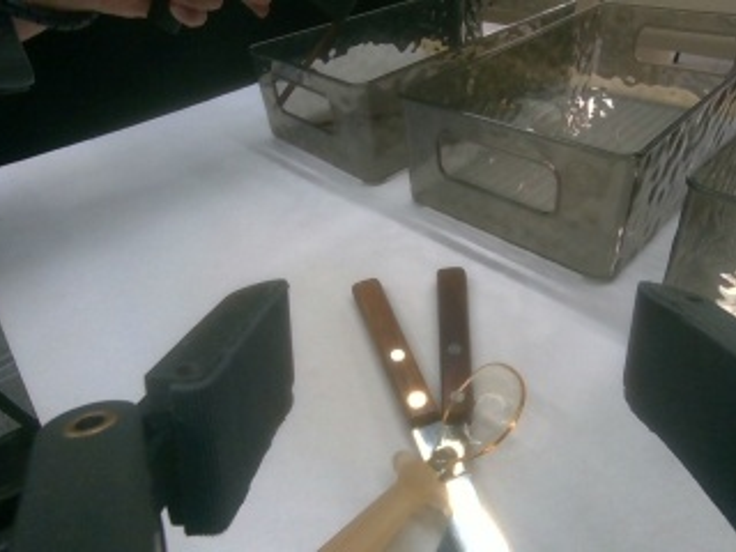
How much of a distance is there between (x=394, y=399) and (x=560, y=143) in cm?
14.3

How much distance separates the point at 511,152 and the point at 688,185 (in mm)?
90

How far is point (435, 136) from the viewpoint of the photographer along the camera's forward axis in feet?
0.97

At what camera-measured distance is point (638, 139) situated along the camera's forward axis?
375 millimetres

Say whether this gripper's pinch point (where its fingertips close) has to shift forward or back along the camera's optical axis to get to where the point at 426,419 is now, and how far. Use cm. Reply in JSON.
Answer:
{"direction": "forward", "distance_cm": 9.7}

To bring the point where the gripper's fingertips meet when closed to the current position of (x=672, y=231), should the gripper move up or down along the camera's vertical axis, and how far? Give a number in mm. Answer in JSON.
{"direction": "up", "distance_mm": 34}

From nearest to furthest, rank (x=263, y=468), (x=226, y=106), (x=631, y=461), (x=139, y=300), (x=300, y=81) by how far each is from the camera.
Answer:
(x=631, y=461) → (x=263, y=468) → (x=139, y=300) → (x=300, y=81) → (x=226, y=106)

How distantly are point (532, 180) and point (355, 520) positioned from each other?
0.655 feet

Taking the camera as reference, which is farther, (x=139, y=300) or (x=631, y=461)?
(x=139, y=300)

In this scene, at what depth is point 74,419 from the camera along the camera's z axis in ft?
0.22

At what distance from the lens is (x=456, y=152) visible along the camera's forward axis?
0.30m

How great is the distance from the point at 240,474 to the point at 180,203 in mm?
352

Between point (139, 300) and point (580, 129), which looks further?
point (580, 129)

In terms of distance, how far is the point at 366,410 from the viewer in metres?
0.22

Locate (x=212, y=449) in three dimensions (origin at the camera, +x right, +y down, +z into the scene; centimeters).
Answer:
(-2.0, 2.3, 6.8)

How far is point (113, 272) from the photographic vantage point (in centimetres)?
33.4

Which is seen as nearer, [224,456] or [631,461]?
[224,456]

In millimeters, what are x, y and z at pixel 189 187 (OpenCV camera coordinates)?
(-141, -71, 413)

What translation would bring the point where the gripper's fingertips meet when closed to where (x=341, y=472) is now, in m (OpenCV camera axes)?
(-0.029, 0.072, 0.090)

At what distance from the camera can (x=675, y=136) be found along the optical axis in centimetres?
23.4

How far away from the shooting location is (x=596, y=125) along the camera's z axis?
40.2 cm

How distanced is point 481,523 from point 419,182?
219mm

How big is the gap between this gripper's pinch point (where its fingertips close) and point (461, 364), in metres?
0.12

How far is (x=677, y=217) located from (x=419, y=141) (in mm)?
168

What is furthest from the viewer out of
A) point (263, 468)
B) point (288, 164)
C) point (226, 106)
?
point (226, 106)

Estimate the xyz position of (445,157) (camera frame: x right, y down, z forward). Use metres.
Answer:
(0.048, -0.073, 0.303)

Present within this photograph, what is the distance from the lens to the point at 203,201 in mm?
393
